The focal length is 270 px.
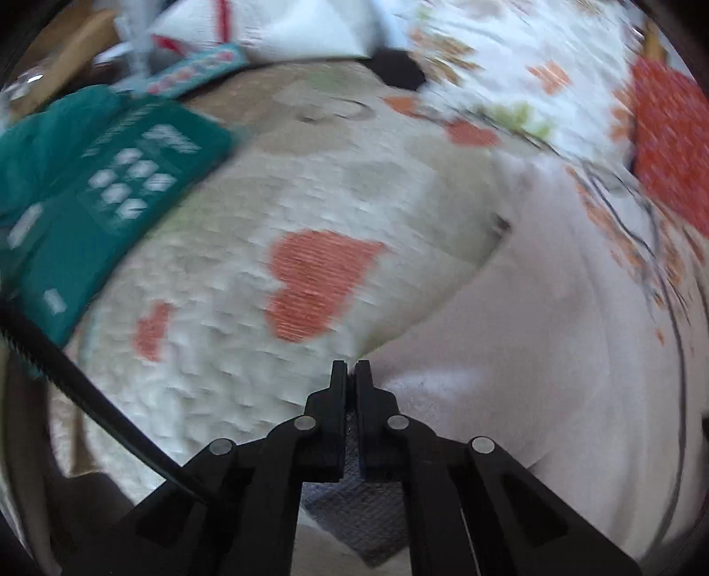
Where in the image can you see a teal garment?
[89,191]

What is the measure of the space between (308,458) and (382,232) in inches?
6.75

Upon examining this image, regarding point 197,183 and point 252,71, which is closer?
point 197,183

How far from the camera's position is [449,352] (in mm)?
125

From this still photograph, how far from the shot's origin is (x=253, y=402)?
13.3 cm

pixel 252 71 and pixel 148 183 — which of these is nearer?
pixel 148 183

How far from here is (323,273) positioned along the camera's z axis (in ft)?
0.604

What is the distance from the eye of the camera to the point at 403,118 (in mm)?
347

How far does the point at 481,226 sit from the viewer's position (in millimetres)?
210

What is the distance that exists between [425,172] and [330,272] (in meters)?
0.163

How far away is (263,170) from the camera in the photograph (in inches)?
10.31

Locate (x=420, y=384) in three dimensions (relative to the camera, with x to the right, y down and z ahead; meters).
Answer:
(0.032, 0.040, 0.118)

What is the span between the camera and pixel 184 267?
189 millimetres

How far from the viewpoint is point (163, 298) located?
0.567ft

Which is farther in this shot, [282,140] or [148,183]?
[282,140]

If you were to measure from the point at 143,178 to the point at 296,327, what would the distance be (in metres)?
0.233

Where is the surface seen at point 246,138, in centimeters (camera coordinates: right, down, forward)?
(-14.7, -22.5, 31.9)

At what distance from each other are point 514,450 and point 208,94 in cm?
57.5
